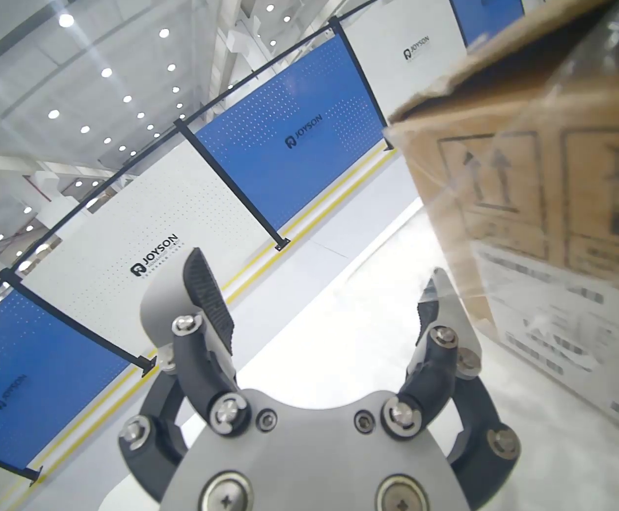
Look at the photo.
Prompt: I'd like to know the distance between point (152,240) and point (228,16).
a) 5.4 meters b) 3.6 meters c) 11.9 meters d) 8.0 meters
Response: a

Prompt: Say the depth of point (152,240).
a) 1.6 meters b) 6.7 meters c) 13.7 meters d) 3.3 meters
Response: a

Prompt: For this image, is point (291,256) less than 2.2 meters away from the camera?
a) No b) Yes
Response: b

Prompt: Compare point (228,16) with point (103,361): which one is closer to the camera?
a) point (228,16) b) point (103,361)
Response: b

Prompt: Tell me how far into the scene point (242,332) sits, measured from the camera.
a) 0.8 meters b) 1.4 meters
Response: b

Prompt: Which sits further from the lens, point (138,93) or point (177,155)?
a) point (138,93) b) point (177,155)
Response: a

Prompt: What is the Euclidean distance between point (242,332) and point (103,361)?
a) 1.2 meters b) 0.6 meters
Response: a

